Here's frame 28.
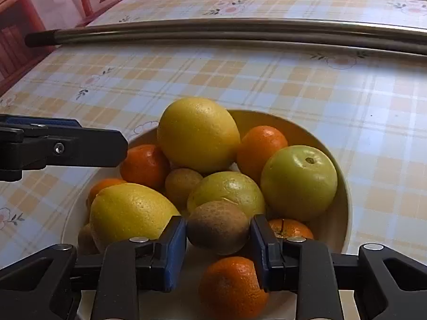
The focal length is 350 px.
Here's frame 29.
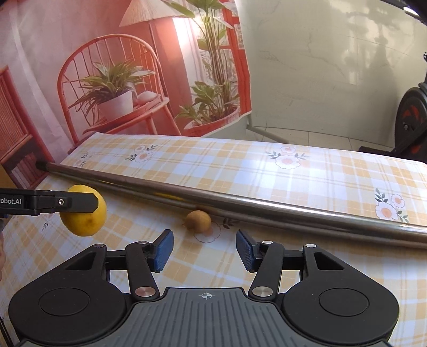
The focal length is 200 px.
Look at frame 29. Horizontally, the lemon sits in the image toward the left.
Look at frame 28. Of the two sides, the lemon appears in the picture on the left.
